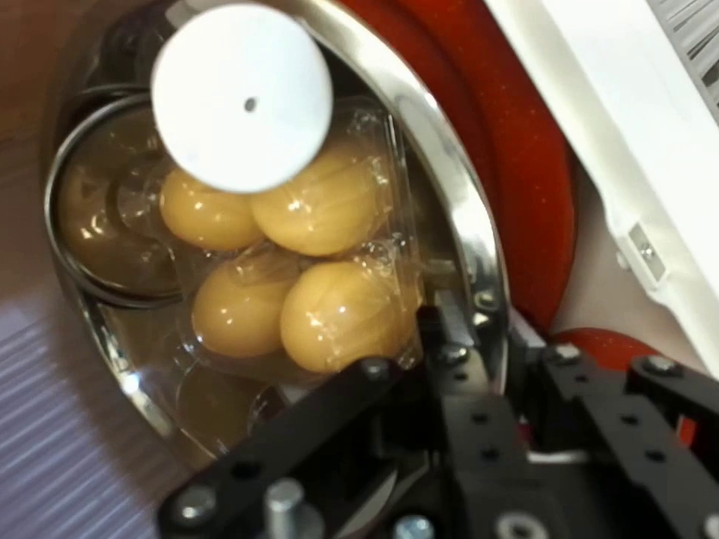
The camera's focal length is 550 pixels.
the point at (x=513, y=364) distance from lens	142 millimetres
the red dish at (x=525, y=195) depth (from camera)	207 millimetres
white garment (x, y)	Not in frame
